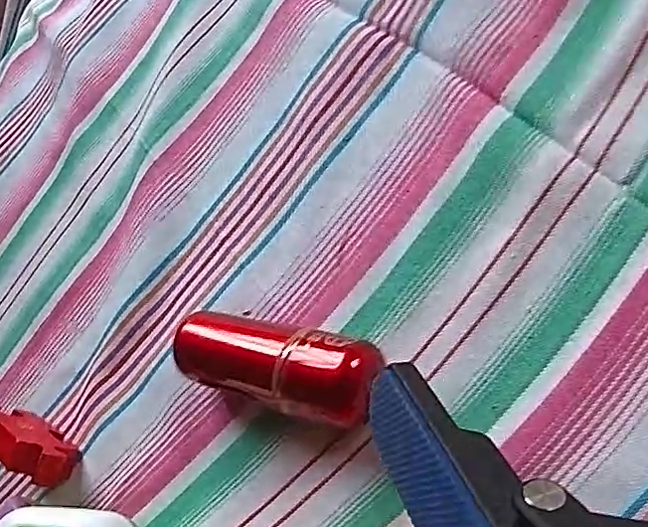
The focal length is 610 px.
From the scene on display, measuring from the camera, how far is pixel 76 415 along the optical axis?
0.24 m

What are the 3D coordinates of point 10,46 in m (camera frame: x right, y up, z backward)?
(-0.229, 0.162, -0.389)

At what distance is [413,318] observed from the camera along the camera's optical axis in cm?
18.2

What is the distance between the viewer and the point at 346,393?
163 mm

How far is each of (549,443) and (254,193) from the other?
0.454 feet

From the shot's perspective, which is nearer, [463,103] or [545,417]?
[545,417]

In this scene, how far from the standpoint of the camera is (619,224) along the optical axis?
0.16m

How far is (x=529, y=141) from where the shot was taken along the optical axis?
0.18m

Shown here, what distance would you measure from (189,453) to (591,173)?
0.528 feet

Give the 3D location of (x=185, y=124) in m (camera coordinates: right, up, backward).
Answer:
(-0.059, 0.060, -0.255)

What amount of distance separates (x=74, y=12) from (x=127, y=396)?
0.24 m

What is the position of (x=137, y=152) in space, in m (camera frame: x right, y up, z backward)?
(-0.084, 0.050, -0.265)

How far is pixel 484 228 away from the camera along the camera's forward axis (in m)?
0.18

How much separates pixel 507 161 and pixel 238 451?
0.13 m

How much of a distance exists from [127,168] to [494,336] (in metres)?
0.18

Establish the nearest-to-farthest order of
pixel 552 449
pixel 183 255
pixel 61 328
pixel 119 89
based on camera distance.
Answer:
1. pixel 552 449
2. pixel 183 255
3. pixel 61 328
4. pixel 119 89

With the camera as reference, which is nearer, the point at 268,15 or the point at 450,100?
the point at 450,100

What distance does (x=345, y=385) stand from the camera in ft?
0.54

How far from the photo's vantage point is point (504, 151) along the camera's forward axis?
0.18 metres

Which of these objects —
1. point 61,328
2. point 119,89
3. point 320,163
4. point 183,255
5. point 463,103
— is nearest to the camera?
point 463,103

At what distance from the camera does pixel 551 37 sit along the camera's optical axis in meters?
0.18

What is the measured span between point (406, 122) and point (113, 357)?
148 millimetres

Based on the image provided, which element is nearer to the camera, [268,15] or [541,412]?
[541,412]
